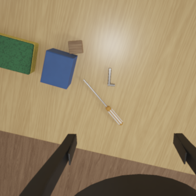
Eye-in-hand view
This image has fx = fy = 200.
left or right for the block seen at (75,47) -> Left, I think.
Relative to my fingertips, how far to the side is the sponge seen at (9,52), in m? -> Roughly 0.199 m to the left for the sponge seen at (9,52).
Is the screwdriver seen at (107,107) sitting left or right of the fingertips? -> For the screwdriver seen at (107,107), it's left.
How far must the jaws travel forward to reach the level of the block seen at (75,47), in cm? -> Roughly 22.8 cm ahead of the tips.
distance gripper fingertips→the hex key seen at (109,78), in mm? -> The fingertips are 239 mm from the hex key seen at (109,78).
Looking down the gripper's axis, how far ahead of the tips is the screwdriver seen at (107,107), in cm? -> That'd be 23.4 cm.
